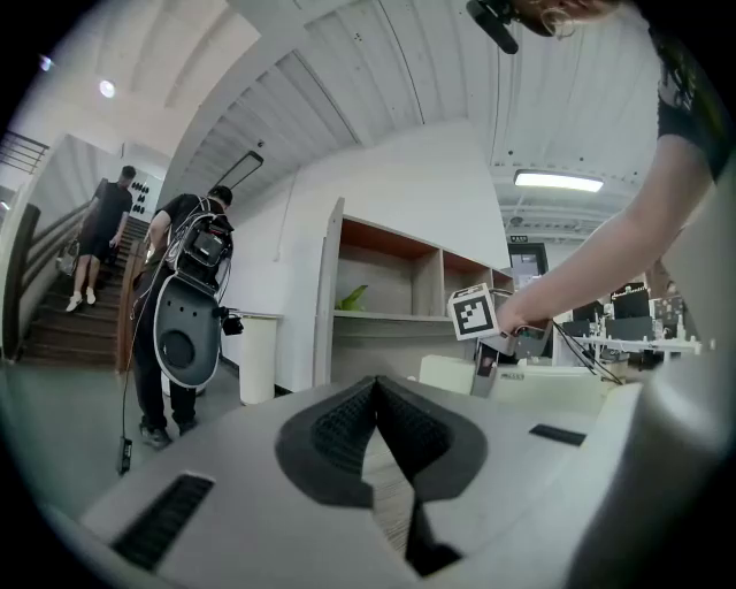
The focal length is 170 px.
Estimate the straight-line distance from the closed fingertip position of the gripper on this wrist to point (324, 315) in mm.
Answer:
257

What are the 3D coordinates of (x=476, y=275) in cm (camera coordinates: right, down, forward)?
(45.2, -7.1, 68.1)

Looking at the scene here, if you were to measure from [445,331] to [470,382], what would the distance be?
396 mm

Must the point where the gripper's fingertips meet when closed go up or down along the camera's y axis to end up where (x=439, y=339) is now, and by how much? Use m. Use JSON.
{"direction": "down", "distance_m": 0.130}

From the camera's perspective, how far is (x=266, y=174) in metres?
1.90

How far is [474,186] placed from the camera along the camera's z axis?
39.59 inches

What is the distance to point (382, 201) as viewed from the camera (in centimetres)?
127.1

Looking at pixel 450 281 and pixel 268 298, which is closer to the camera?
pixel 450 281

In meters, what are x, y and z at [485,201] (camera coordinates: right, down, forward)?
(0.761, -0.602, 0.962)

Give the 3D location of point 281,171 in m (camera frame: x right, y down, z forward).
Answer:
(-1.218, -1.615, 1.906)

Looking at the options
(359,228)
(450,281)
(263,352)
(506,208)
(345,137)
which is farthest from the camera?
(506,208)

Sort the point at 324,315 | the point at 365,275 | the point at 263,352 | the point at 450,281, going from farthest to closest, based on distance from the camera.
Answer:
1. the point at 263,352
2. the point at 450,281
3. the point at 365,275
4. the point at 324,315

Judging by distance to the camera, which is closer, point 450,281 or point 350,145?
point 450,281

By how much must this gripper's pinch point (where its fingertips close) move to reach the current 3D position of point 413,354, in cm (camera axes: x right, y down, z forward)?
(13.4, 16.2, 45.3)

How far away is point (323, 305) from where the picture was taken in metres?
0.36

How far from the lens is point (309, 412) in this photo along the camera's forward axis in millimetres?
62

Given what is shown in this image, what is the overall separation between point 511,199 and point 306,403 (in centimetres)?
316.4

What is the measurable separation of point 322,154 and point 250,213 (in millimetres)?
1390

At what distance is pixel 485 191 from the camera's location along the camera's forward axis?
97.1 cm

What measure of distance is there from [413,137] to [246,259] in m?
2.34

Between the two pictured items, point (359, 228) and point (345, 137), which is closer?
point (359, 228)

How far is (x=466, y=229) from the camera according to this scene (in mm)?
989

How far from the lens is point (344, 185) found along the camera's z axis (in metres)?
1.47

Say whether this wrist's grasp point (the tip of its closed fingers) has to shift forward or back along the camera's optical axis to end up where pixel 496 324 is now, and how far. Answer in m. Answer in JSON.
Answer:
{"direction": "forward", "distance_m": 0.103}

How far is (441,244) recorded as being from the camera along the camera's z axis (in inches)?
40.75

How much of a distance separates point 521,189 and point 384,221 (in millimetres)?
2210

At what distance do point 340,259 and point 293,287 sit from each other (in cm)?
116.9
